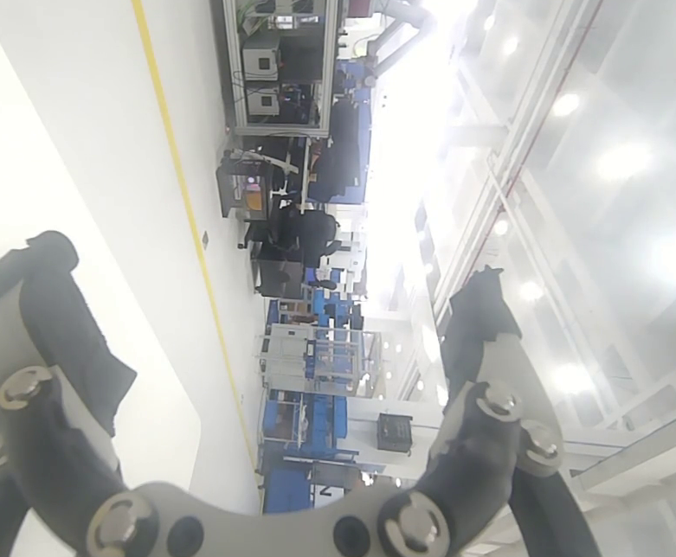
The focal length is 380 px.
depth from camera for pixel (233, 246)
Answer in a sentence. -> Seen from the camera, pixel (233, 246) lies at a depth of 3.65 m.
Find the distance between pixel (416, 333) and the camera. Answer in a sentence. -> Measured from the camera, pixel (416, 333) is 6.86 m away.
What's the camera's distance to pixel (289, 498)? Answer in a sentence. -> In this image, the depth of pixel (289, 498) is roughly 5.87 m.
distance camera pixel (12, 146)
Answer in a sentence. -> Looking through the camera, pixel (12, 146) is about 0.27 m away.
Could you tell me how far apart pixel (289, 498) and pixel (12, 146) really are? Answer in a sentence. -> Measured in 3D, the distance from pixel (289, 498) to pixel (12, 146) is 6.56 m.
